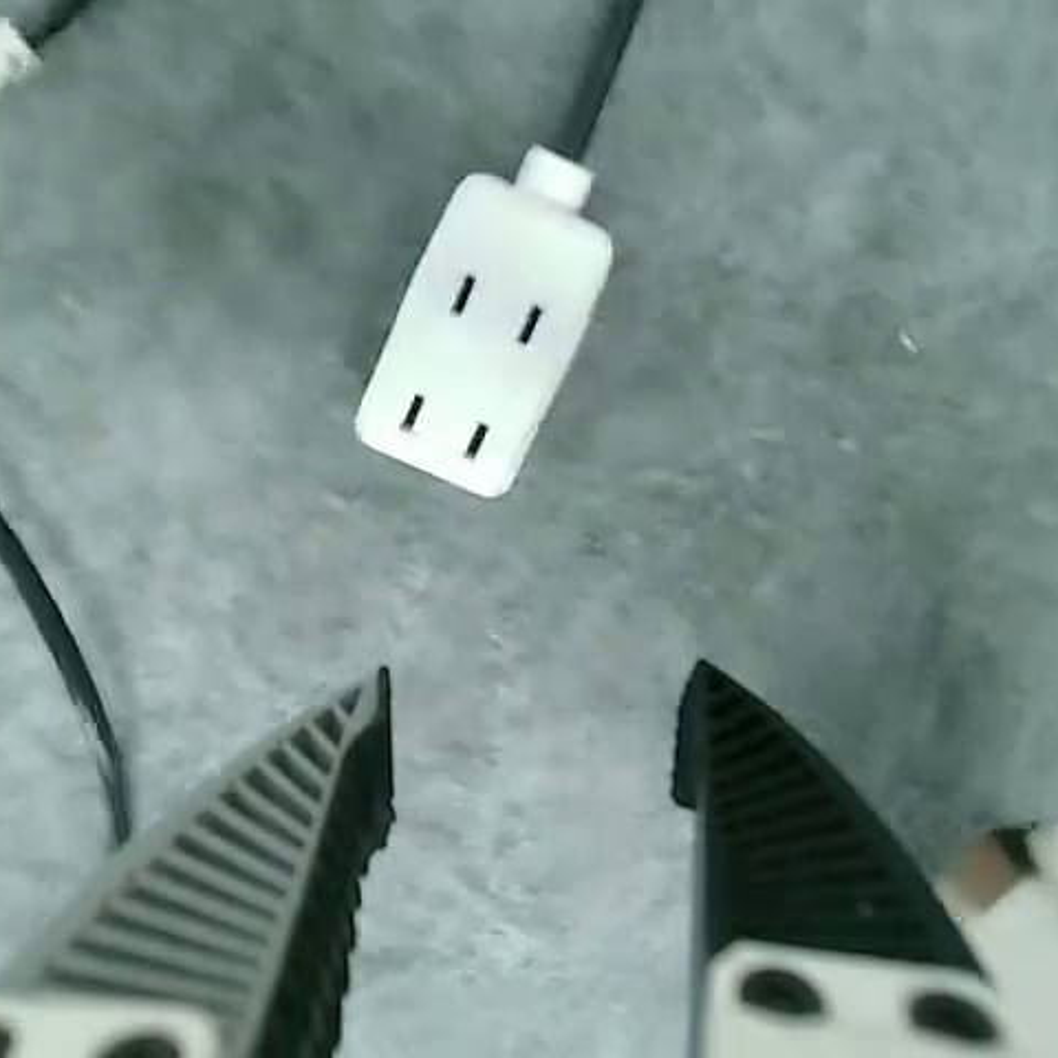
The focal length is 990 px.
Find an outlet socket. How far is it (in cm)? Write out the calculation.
Location: (486, 364)
Edges: (425, 470), (564, 158)
Apparent span = sqrt((564 - 425)^2 + (470 - 158)^2) = 342 px
Real span ≈ 5.8 cm
Distance = focal length * real span / apparent span = 990 * 5.8 / 342 = 16.8 cm
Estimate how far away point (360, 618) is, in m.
0.207
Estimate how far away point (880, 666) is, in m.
0.202
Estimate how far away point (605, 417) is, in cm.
19.2
